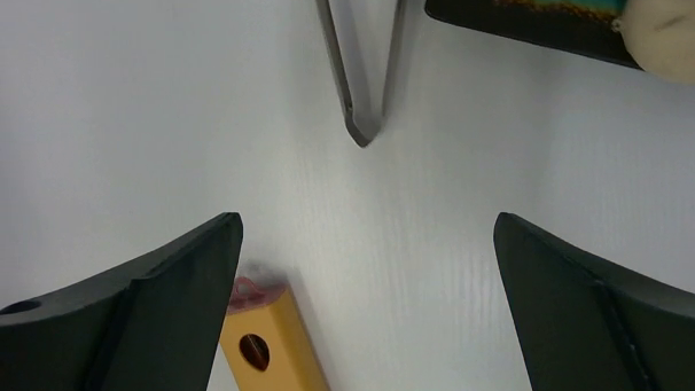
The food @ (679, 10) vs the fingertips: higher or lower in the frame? higher
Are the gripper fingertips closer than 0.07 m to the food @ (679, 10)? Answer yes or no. no
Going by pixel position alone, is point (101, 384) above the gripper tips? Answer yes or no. no
